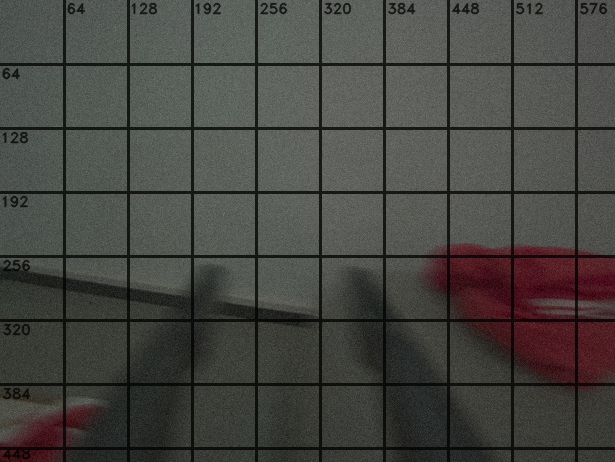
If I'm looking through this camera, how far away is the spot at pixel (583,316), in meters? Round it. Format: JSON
{"result_m": 0.28}
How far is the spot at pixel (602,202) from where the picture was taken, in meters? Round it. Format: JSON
{"result_m": 0.64}
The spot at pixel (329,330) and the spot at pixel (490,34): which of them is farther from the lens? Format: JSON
{"result": "spot at pixel (490,34)"}
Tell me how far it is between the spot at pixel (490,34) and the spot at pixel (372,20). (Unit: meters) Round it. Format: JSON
{"result_m": 0.19}
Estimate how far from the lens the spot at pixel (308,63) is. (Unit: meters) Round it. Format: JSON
{"result_m": 0.55}
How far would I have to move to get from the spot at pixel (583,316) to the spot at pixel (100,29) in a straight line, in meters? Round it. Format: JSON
{"result_m": 0.78}
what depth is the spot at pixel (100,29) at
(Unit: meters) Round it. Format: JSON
{"result_m": 0.52}
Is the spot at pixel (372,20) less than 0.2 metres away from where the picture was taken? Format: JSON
{"result": false}
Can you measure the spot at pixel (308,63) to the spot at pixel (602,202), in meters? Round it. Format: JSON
{"result_m": 0.64}
